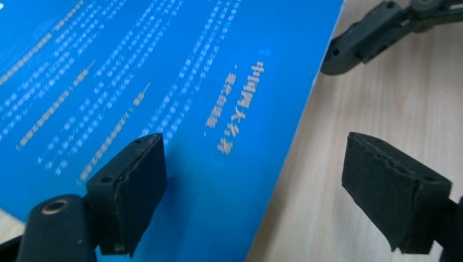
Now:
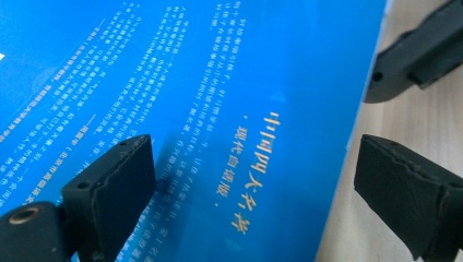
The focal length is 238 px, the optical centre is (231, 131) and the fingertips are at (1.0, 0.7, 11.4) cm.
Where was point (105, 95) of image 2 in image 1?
[104, 44]
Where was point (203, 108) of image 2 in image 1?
[198, 60]
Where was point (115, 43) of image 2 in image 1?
[114, 1]
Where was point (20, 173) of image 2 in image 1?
[24, 107]
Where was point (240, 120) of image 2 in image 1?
[230, 68]
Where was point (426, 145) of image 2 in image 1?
[372, 113]
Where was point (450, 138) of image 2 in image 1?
[390, 108]
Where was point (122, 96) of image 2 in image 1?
[121, 46]
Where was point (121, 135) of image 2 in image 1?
[119, 79]
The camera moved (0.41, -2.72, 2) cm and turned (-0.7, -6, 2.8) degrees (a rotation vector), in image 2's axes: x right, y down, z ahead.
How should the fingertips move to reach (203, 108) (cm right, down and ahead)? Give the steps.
Same point in image 1: (198, 60)
Lens distortion: small
With the camera's turn undone = (198, 60) rotated by (0.7, 6, -2.8) degrees = (220, 59)
Parallax in y = 59 - 108 = -49 px
Pixels from centre = 59 - 131 = -72 px
Depth = (focal length · move down - pixels from centre · move ahead) / parallax = (238 · (-2.72) - (-72) · 2) / (-49) = (-647.36 - (-144)) / (-49) = -503.36 / (-49) = 10.3 cm
Right of the camera = (x - centre x) · depth / focal length = (203 - 231) · 10.3 / 238 = -1.2 cm
Down from the camera = (y - centre y) · depth / focal length = (108 - 131) · 10.3 / 238 = -1.0 cm
From the fingertips = (right, down, depth) - fingertips = (-1.2, -1.0, 10.3) - (1.0, 0.7, 11.4) = (-2.2, -1.7, -1.1) cm
Between the fingers? no
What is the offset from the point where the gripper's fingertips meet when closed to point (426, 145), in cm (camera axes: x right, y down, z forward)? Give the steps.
Same point in image 1: (372, 113)
Lens distortion: small
With the camera's turn undone = (372, 113) rotated by (0.7, 6, -2.8) degrees = (407, 101)
Parallax in y = 101 - 145 = -44 px
Pixels from centre = 101 - 131 = -30 px
Depth = (focal length · move down - pixels from centre · move ahead) / parallax = (238 · (-2.72) - (-30) · 2) / (-44) = (-647.36 - (-60)) / (-44) = -587.36 / (-44) = 13.3 cm
Right of the camera = (x - centre x) · depth / focal length = (426 - 231) · 13.3 / 238 = 10.9 cm
Down from the camera = (y - centre y) · depth / focal length = (145 - 131) · 13.3 / 238 = 0.8 cm
From the fingertips = (right, down, depth) - fingertips = (10.9, 0.8, 13.3) - (1.0, 0.7, 11.4) = (9.9, 0.1, 1.9) cm
Between the fingers? no
